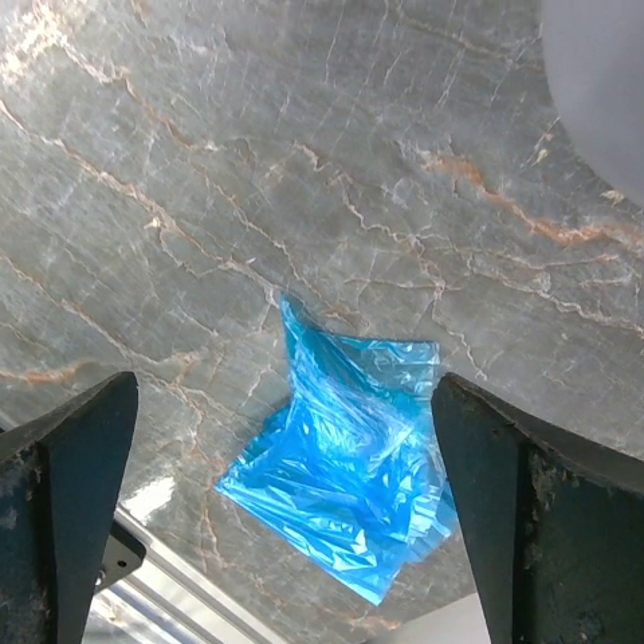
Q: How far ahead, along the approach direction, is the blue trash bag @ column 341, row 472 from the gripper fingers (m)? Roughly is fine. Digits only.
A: 0.03
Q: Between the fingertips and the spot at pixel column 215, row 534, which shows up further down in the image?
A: the spot at pixel column 215, row 534
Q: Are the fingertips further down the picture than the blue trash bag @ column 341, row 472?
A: no
